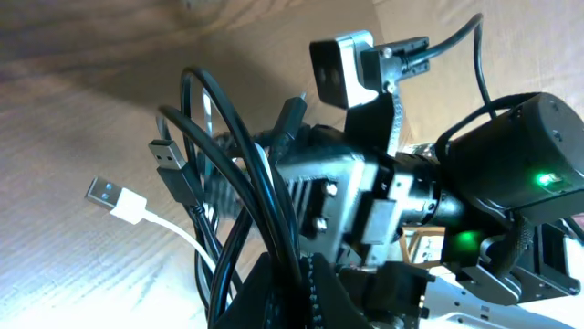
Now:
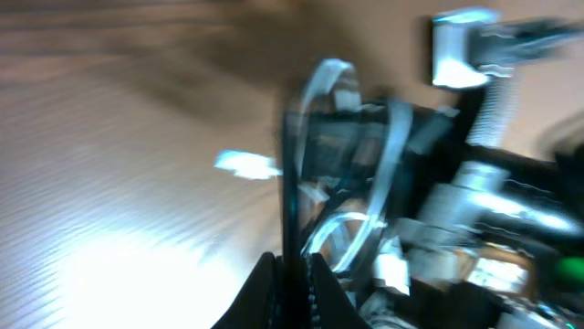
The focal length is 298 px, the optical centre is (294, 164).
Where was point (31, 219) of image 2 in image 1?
out of view
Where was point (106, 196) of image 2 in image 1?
[11, 261]
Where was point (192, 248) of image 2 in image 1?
[125, 291]
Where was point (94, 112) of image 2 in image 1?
out of view
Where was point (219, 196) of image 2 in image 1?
[145, 234]
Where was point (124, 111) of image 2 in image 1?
[20, 169]
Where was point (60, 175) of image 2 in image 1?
out of view
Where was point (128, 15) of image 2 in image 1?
[7, 69]
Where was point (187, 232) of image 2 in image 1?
[116, 277]
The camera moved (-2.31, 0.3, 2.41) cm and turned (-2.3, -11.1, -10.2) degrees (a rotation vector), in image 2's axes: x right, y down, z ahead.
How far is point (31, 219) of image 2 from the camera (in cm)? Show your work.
Match in image 1: out of view, so can't triangulate
Estimated depth ≈ 20.8 cm
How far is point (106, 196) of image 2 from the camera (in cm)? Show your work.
Match in image 1: (11, 261)
Lens distortion: small
With the camera's turn undone = (11, 261) rotated by (2.3, 11.1, 10.2) degrees = (97, 196)
Disparity in x = 97 - 106 = -9 px, too small to triangulate
Estimated depth ≈ 23.4 cm
